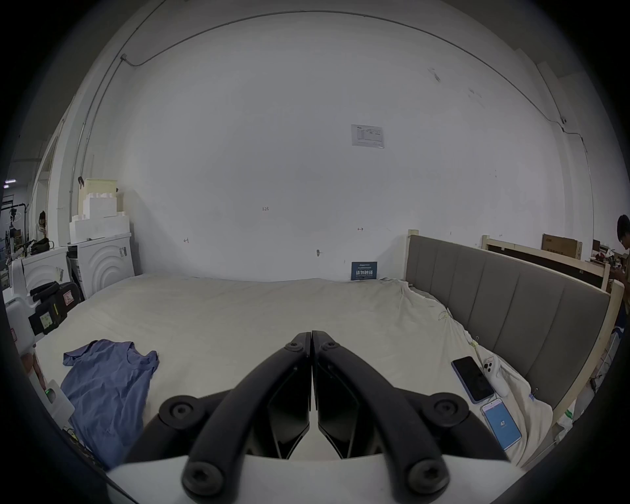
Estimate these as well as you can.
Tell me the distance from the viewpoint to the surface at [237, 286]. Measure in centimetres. 104.5 cm from the camera.
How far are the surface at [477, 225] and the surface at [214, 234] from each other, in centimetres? The distance is about 206.0 cm.
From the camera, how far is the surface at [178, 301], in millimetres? About 749 mm from the camera.
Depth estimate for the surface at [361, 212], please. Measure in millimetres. Close to 1161 mm.
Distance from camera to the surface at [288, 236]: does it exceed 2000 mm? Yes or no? No
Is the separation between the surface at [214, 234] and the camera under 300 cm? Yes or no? Yes
